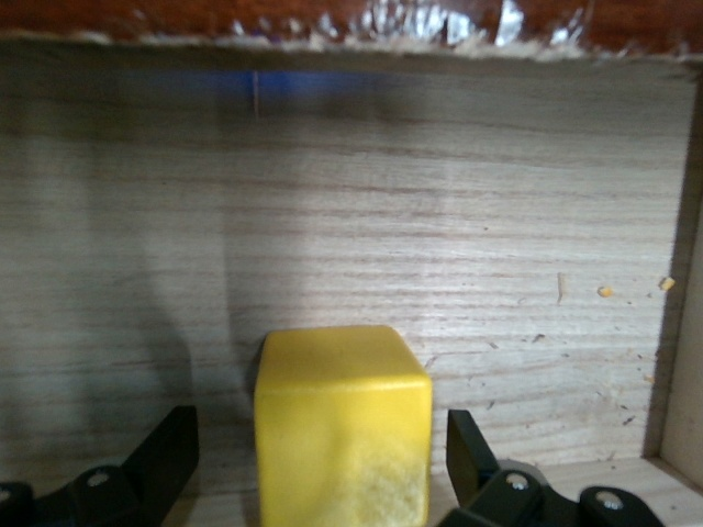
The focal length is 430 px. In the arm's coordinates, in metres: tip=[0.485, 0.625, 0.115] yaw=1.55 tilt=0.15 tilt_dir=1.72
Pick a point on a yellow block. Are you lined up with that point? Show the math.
Yellow block: pixel (342, 422)
Where the gripper would land: (326, 419)
Offset right in the picture ≈ 0.001 m
Offset up in the picture ≈ 0.020 m
Picture right, in the arm's axes = (cos(yaw), sin(yaw)) = (cos(1.55), sin(1.55)) = (0.021, 1.000)
Picture up, in the arm's axes = (-sin(yaw), cos(yaw)) = (-1.000, 0.021)
Move = offset right × picture right + offset up × picture up = 0.001 × (0.021, 1.000) + 0.020 × (-1.000, 0.021) = (-0.020, 0.001) m
Goal = tip + move = (0.485, 0.625) + (-0.020, 0.001) = (0.465, 0.626) m
Distance to move = √((-0.020)² + 0.001²) = 0.02002 m
Lined up (within 0.02 m)? 0.02002 ≥ 0.02, so no
